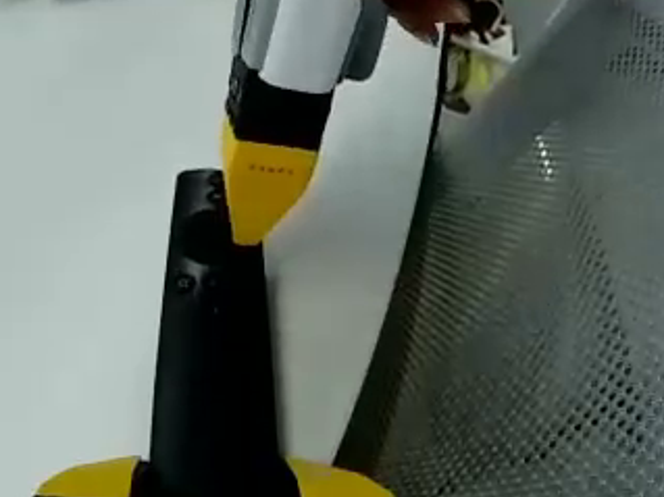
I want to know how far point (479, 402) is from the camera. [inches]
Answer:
roughly 6 inches
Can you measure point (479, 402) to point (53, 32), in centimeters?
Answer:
roughly 47 centimeters
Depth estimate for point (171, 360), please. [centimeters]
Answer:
roughly 12 centimeters
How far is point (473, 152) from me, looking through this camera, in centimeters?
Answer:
roughly 23 centimeters
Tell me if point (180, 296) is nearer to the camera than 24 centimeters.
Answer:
yes
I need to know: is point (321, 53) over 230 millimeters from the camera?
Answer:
no
